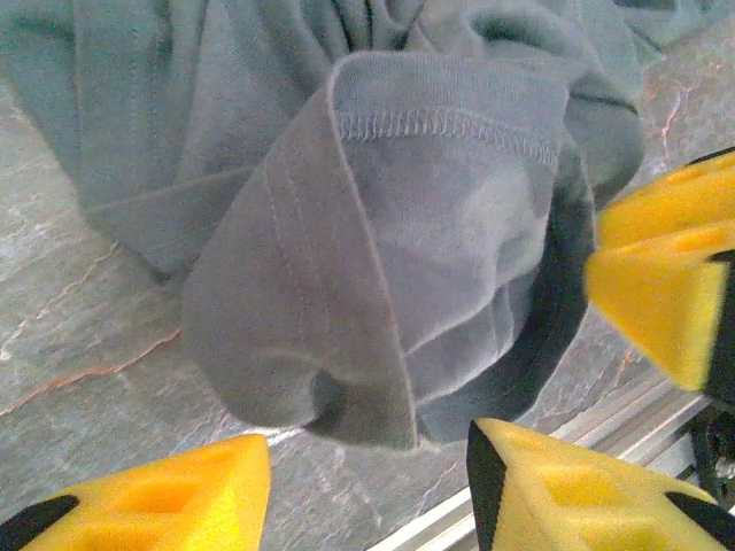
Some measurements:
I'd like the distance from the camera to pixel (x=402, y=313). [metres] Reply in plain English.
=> Along the camera's viewing axis, pixel (x=402, y=313) is 0.101 m out.
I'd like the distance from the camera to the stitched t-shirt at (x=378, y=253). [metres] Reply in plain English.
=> Along the camera's viewing axis, the stitched t-shirt at (x=378, y=253) is 0.096 m out.
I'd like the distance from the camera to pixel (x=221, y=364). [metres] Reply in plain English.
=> Along the camera's viewing axis, pixel (x=221, y=364) is 0.115 m out.
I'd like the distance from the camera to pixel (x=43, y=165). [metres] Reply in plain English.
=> Along the camera's viewing axis, pixel (x=43, y=165) is 0.137 m out.
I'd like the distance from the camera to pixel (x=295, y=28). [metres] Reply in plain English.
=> Along the camera's viewing axis, pixel (x=295, y=28) is 0.129 m out.
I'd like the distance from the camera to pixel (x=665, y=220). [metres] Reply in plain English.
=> Along the camera's viewing axis, pixel (x=665, y=220) is 0.147 m out.
